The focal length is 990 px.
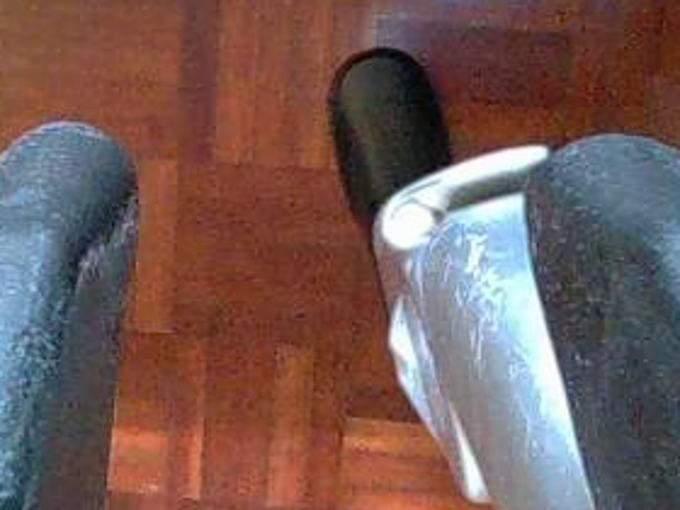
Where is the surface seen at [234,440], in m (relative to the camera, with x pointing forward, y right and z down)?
(0.734, -0.078, 0.132)

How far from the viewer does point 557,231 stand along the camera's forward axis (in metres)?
0.098

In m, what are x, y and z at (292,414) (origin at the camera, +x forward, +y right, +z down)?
(0.725, -0.035, 0.111)

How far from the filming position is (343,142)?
0.639 meters

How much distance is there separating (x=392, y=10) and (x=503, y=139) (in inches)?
4.53

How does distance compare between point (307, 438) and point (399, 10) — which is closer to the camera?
point (399, 10)

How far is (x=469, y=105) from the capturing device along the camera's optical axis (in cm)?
65.8

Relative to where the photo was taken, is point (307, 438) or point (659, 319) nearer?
point (659, 319)

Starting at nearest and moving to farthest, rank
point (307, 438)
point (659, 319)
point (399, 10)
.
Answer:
point (659, 319) < point (399, 10) < point (307, 438)

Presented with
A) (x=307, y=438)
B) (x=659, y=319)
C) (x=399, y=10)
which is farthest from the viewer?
(x=307, y=438)

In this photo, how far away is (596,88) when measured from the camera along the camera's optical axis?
0.654 m

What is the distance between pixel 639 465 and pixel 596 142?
0.032 metres

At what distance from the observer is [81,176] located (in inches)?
3.38

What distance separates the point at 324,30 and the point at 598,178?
569mm

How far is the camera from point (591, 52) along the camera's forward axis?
2.119 feet

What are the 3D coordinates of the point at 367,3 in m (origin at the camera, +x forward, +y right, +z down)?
(0.635, 0.019, -0.167)

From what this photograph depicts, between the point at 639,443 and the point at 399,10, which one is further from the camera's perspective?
the point at 399,10

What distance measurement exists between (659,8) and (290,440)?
0.392 meters

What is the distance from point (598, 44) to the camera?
2.114 ft

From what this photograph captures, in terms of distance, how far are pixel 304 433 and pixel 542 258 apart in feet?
2.104

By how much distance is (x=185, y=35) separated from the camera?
642 millimetres

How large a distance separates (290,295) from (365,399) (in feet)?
0.307

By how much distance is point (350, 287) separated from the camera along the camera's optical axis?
0.695 meters
